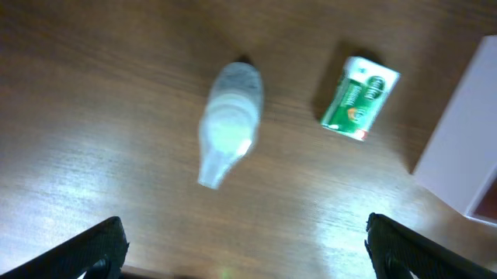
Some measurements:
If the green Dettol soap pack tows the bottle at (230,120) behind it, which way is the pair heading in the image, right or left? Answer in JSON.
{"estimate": "right"}
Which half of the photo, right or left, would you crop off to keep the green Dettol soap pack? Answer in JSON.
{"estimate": "left"}
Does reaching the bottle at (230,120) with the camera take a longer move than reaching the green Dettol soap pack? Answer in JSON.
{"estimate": "no"}
